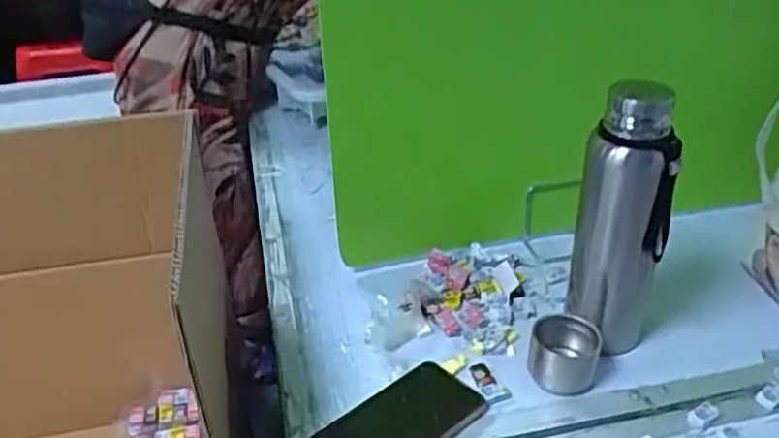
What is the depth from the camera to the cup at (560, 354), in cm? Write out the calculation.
Edge pixels: (564, 313), (564, 396)
True span across the line of sight: about 7.8 cm
Span in pixels = 396 - 313 = 83 px
Focal length: about 700 px
Depth = focal length * true span / span in pixels = 700 * 7.8 / 83 = 65.8 cm
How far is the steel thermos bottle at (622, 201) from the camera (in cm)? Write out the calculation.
Edge pixels: (644, 79), (603, 353)
True span across the line of sight: about 25.4 cm
Span in pixels = sqrt((644 - 603)^2 + (353 - 79)^2) = 277 px
Depth = focal length * true span / span in pixels = 700 * 25.4 / 277 = 64.2 cm
